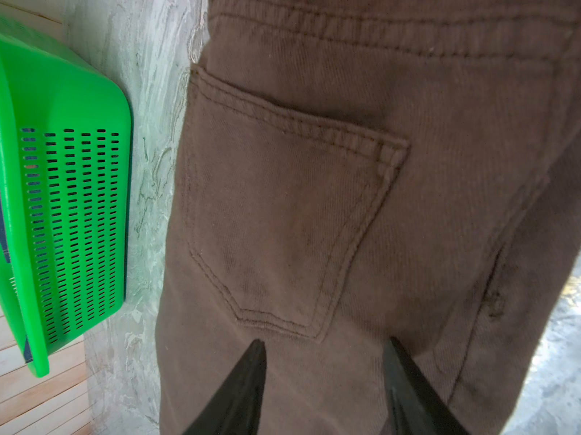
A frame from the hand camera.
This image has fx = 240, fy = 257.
Query: Which lies at a greater distance from the gripper's fingertips, the green basket at (59, 109) or the back pocket?
Result: The green basket.
Query: To align with the stationary gripper, must the trousers at (398, 135) move right?
Result: No.
Query: Depth from the camera, the green basket at (59, 109) as reference: is the trousers at (398, 135) farther or closer?
Result: Closer.
